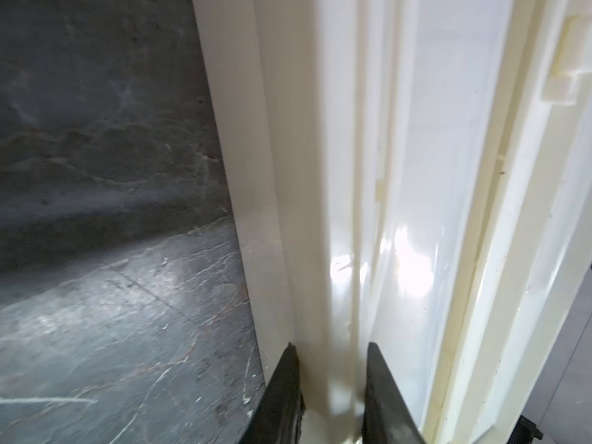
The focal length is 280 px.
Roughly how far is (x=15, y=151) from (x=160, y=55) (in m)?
0.04

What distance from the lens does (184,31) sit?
0.09 meters

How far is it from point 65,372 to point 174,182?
6.8cm

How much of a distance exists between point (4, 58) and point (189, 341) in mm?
106

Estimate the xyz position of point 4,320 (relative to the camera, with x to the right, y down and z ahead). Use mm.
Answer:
(-80, 25, 92)

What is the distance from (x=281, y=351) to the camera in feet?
0.46

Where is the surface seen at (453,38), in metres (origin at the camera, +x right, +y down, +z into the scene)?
(0.035, -0.038, 0.056)

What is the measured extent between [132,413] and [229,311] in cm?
4.9

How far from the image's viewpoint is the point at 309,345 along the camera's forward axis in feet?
0.27

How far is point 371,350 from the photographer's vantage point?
0.08 meters

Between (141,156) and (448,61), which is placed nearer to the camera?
(448,61)

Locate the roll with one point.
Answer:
(422, 181)

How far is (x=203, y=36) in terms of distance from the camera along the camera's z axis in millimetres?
91

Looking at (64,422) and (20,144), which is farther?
(64,422)

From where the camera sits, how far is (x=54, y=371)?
0.345 ft

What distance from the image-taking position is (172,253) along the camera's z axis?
11.4 cm

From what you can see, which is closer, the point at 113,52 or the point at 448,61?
the point at 448,61

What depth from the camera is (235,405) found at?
0.550 ft
